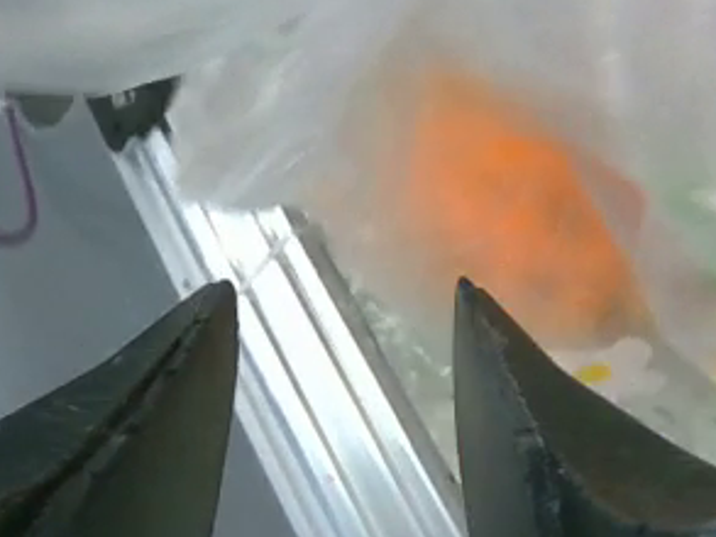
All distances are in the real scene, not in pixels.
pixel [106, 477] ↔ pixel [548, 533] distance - 1.4 in
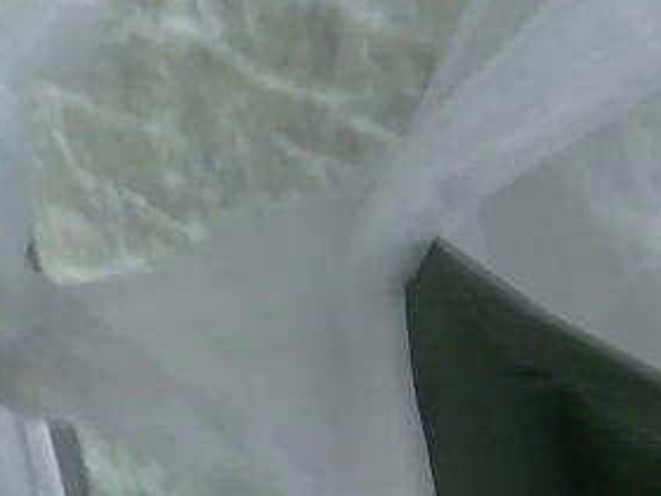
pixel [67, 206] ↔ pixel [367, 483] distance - 5.2 in
